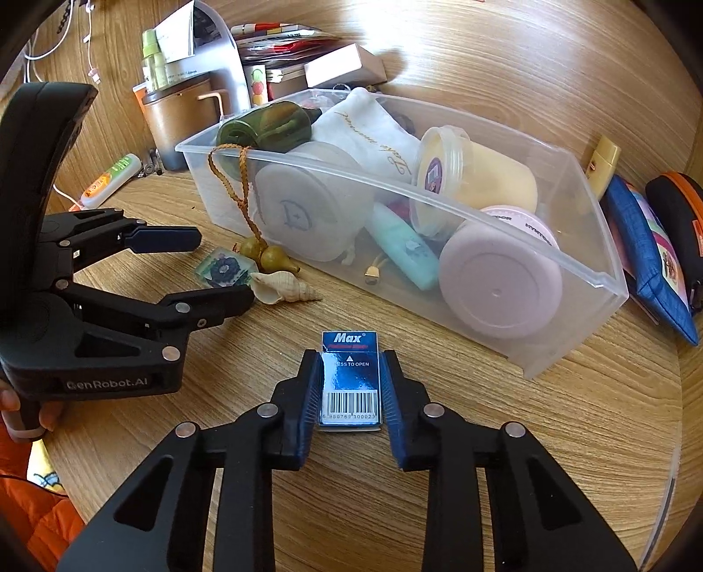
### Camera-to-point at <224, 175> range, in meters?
approximately 0.134 m

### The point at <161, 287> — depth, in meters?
approximately 0.160 m

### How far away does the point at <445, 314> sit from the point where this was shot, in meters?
approximately 0.130 m

